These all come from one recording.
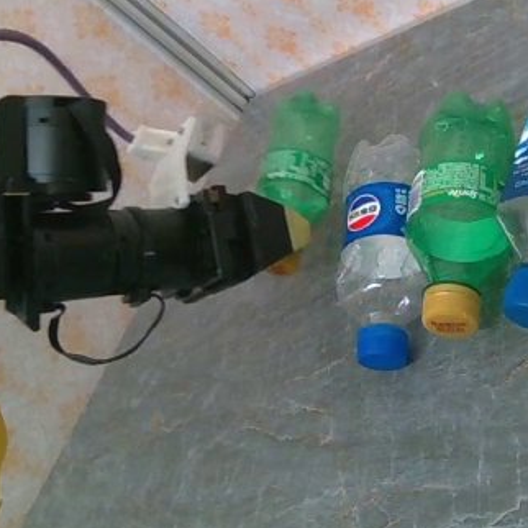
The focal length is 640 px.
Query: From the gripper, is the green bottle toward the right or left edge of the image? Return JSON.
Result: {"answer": "right"}
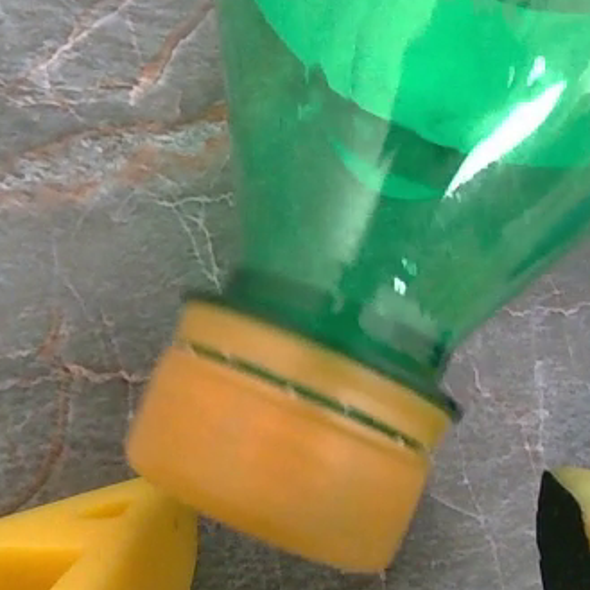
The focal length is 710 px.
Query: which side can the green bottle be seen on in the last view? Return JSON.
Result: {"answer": "right"}
